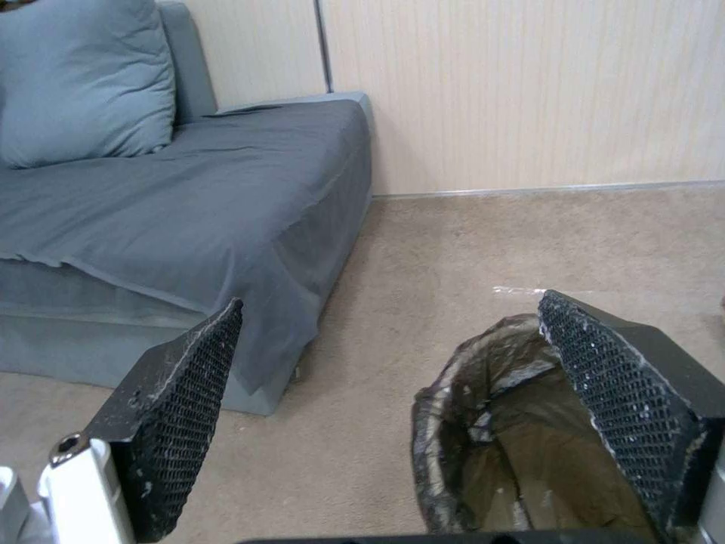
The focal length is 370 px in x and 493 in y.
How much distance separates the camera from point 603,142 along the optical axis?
1020mm

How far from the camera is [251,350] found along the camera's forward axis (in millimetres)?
581

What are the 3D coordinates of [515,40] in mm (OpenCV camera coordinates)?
(412, -471, 968)

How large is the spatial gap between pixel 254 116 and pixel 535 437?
95.5 cm

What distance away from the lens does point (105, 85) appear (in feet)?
3.32

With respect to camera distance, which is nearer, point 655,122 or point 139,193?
point 139,193

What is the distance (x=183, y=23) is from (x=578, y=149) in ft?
3.98

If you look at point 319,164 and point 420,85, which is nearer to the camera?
point 319,164

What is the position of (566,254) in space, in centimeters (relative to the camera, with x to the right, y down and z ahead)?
(50.3, -4.3, 89.6)

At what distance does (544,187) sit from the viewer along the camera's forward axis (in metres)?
1.12

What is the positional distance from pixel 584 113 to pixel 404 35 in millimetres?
522

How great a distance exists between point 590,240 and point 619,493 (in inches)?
24.76

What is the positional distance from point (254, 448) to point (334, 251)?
1.143ft

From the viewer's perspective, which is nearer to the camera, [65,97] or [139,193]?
[139,193]

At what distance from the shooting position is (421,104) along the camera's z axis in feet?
3.63

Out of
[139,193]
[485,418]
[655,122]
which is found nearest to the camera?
[485,418]

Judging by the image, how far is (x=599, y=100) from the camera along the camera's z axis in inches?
38.39

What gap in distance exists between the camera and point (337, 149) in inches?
33.48

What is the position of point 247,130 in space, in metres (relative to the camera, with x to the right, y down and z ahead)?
(-0.302, -0.296, 0.991)

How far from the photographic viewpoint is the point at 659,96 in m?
0.93

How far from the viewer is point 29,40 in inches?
41.72

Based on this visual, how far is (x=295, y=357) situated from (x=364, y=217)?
1.542 feet

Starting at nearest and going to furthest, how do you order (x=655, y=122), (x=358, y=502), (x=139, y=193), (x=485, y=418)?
(x=485, y=418), (x=358, y=502), (x=139, y=193), (x=655, y=122)
